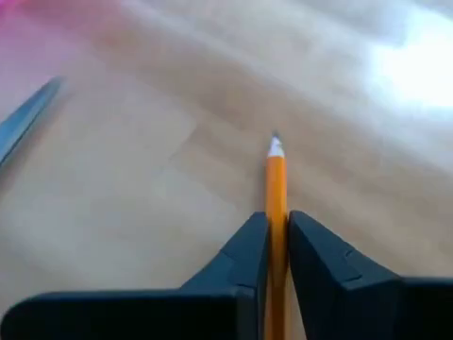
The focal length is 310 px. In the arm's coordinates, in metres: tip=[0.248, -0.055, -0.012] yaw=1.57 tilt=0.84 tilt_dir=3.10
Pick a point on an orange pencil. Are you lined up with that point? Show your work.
Orange pencil: pixel (276, 179)
Spot straight below the gripper: (272, 236)
Gap right in the picture ~ 0.002 m
Gap up in the picture ~ 0.022 m
Picture right, in the arm's axes = (cos(yaw), sin(yaw)) = (cos(1.57), sin(1.57)) = (0.001, 1.000)
Picture up, in the arm's axes = (-sin(yaw), cos(yaw)) = (-1.000, 0.001)
Move = gap right * picture right + gap up * picture up = 0.002 * (0.001, 1.000) + 0.022 * (-1.000, 0.001) = (-0.022, 0.002) m
Goal = tip + move = (0.248, -0.055) + (-0.022, 0.002) = (0.226, -0.053) m
Length of the move = sqrt((-0.022)**2 + 0.002**2) = 0.022 m
Lined up (within 0.02 m)? 0.022 >= 0.02, so no
